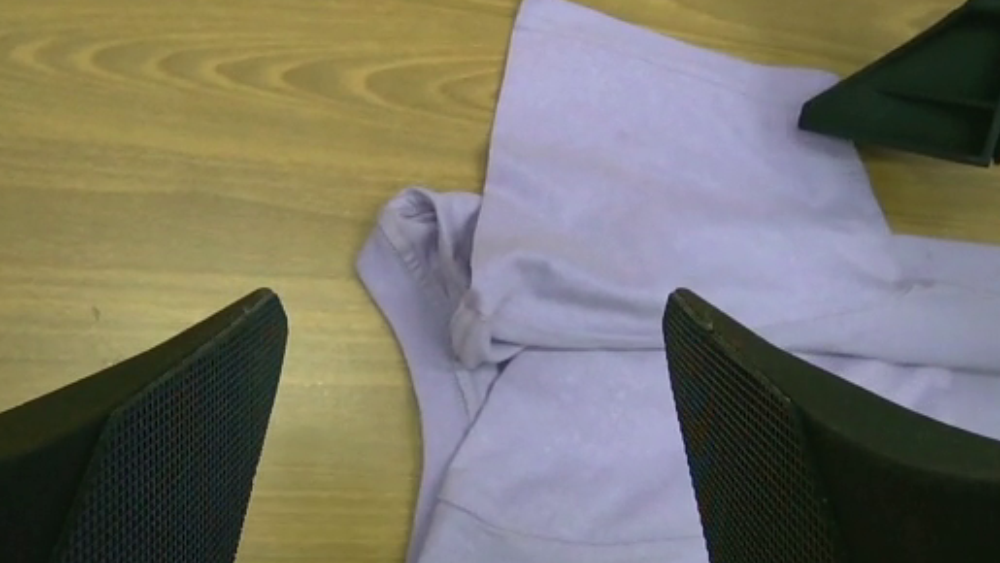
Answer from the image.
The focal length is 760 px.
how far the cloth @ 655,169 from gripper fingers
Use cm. 22.3
